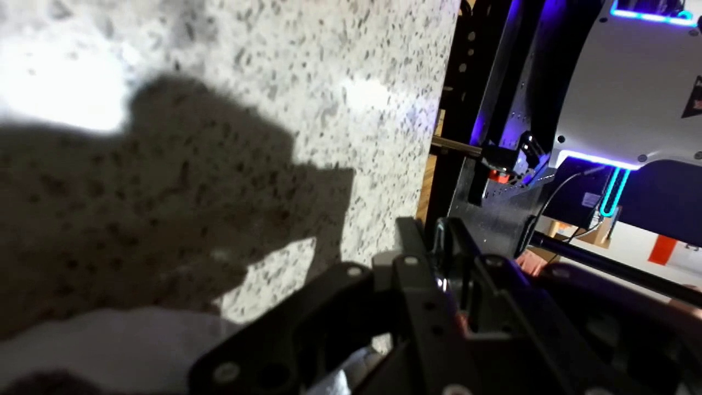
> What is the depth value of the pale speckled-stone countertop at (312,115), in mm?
Close to 141 millimeters.
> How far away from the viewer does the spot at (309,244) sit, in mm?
About 166 millimeters.
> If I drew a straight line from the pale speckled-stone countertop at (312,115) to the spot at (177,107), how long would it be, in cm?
That's roughly 5.2 centimeters.
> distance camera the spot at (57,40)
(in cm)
That's 7.3 centimeters.
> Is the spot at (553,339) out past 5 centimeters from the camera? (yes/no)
yes
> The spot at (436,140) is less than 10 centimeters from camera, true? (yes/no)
no
